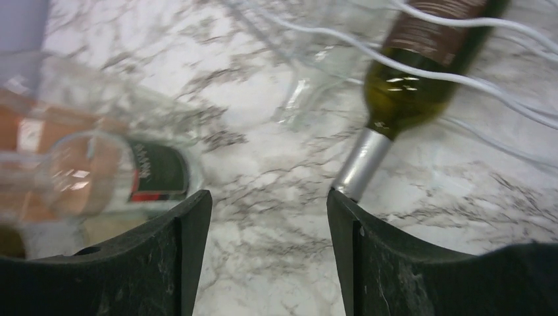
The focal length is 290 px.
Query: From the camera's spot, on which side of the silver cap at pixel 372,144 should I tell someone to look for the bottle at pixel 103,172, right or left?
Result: left
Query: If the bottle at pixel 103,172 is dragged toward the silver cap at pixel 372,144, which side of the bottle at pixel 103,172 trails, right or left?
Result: left
